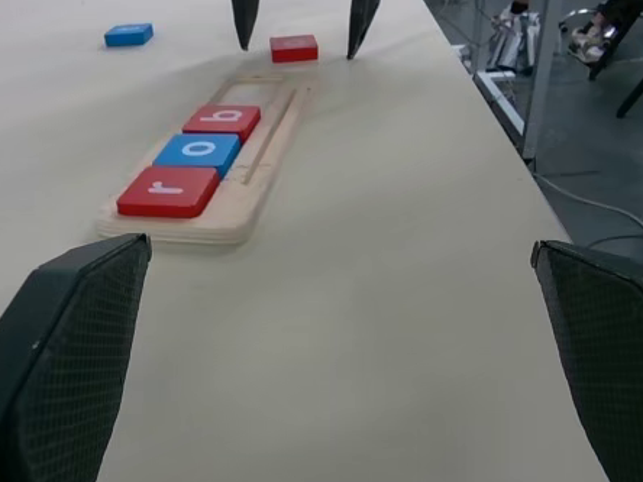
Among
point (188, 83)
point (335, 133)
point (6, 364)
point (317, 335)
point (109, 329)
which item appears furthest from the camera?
point (188, 83)

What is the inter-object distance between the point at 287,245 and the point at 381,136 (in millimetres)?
92

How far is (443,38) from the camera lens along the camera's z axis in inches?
14.91

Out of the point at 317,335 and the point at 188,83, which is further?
the point at 188,83

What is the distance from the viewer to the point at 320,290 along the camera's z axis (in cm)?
17.4

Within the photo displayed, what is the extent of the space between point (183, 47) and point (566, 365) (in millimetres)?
368

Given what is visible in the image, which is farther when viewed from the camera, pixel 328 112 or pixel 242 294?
pixel 328 112

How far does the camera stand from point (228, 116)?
0.262 meters

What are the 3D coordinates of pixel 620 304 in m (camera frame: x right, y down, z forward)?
(0.040, 0.009, 0.077)

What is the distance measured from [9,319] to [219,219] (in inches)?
5.22

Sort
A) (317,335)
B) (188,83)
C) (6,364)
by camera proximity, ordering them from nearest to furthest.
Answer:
(6,364)
(317,335)
(188,83)

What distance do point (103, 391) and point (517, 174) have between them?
0.191m

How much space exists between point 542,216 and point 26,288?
17.5cm

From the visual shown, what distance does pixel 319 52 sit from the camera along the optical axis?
0.367 m

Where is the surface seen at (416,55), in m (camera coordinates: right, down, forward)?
(0.059, -0.117, 0.353)

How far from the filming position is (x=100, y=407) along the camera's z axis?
0.254 ft

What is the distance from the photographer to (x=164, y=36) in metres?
0.418

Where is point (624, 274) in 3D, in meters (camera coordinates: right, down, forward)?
(0.041, 0.004, 0.077)

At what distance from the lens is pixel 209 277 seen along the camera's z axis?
0.599 ft

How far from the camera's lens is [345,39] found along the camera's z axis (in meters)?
0.387

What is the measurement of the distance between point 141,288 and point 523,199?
0.157m

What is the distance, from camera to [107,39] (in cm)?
40.3

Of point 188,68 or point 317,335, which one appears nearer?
point 317,335
